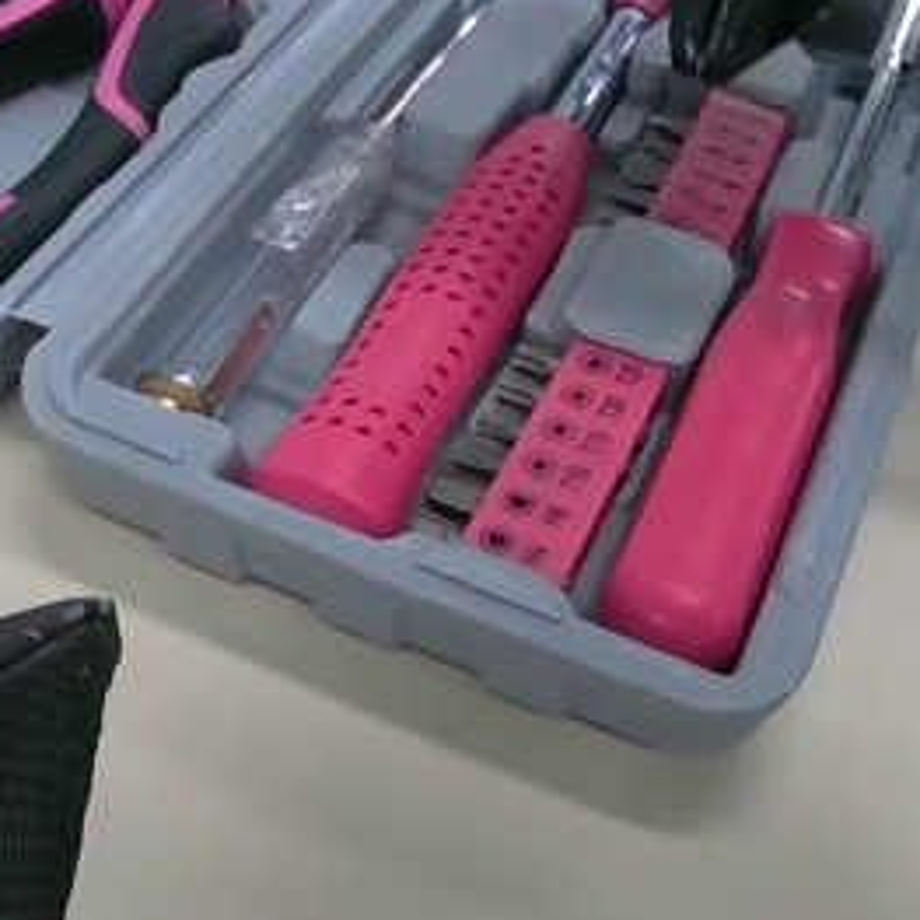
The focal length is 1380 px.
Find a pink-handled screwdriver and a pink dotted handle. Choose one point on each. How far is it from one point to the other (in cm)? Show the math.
Pink-handled screwdriver: pixel (680, 592), depth ~ 17.5 cm
Pink dotted handle: pixel (348, 463), depth ~ 18.6 cm
Gap across the image ~ 4.7 cm
Depth gap = 18.6 - 17.5 = 1.1 cm
Total distance = sqrt(gap across the image**2 + depth gap**2) = sqrt(4.7**2 + 1.1**2) = 4.8 cm
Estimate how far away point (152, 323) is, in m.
0.20
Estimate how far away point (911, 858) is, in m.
0.17
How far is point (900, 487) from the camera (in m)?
0.20
